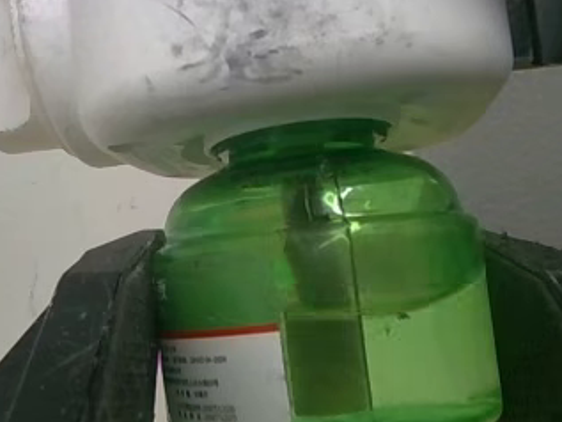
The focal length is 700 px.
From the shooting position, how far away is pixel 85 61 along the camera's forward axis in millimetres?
74

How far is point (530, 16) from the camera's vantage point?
0.122 metres

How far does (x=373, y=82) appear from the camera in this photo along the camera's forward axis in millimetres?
68

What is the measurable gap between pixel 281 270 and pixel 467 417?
0.98 inches

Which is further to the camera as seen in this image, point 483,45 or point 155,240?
point 155,240

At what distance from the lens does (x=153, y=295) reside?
0.088m

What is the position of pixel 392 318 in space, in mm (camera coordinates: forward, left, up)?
(74, -12, -11)

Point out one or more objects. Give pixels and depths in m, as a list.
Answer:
- translucent green liquid bottle [320,316]: 0.074 m

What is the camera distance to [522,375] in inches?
3.11

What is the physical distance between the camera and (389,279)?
74mm

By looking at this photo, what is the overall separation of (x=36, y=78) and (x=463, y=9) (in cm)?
5.4

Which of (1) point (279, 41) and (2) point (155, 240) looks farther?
(2) point (155, 240)

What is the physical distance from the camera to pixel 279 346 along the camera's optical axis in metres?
0.076

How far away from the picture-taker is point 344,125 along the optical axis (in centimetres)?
7.9

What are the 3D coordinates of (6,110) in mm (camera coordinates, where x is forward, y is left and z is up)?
(96, 38, 14)

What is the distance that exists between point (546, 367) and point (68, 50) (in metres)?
0.064

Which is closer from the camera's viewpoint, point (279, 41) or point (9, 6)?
point (279, 41)
